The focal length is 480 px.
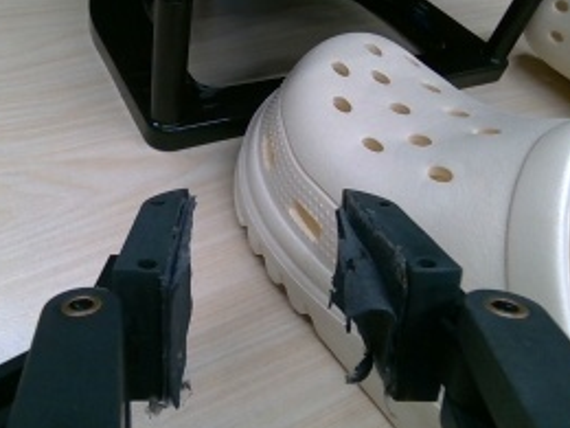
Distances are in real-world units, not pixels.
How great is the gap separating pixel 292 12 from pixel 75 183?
0.769 feet

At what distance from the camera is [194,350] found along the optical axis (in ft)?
0.581

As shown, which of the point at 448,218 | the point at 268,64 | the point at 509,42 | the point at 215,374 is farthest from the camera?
the point at 509,42

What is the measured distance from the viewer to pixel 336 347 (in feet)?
0.602

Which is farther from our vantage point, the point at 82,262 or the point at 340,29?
the point at 340,29

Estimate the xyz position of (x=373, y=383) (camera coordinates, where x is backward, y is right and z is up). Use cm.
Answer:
(-17.7, 3.1, -6.1)

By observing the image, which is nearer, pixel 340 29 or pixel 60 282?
pixel 60 282

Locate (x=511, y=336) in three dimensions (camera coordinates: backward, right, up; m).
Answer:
(-0.068, 0.030, -0.016)

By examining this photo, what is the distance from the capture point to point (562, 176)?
0.131 m

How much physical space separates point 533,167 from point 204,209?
0.135 m

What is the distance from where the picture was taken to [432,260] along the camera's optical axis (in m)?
0.082

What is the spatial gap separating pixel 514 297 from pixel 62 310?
68mm

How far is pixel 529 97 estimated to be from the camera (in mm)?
357

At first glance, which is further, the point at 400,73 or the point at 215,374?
the point at 400,73

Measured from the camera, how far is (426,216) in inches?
5.71

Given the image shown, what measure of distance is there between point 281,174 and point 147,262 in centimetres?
11.4

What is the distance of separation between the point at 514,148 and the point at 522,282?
0.133 feet

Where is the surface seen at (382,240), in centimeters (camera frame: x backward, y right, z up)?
(-8.9, 1.7, -0.5)

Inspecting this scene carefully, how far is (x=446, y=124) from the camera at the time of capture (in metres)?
0.177

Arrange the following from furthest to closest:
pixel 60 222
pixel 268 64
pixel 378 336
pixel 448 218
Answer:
pixel 268 64 > pixel 60 222 > pixel 448 218 > pixel 378 336

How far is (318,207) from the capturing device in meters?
0.173

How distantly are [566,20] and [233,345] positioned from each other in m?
0.302

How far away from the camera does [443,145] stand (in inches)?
6.43
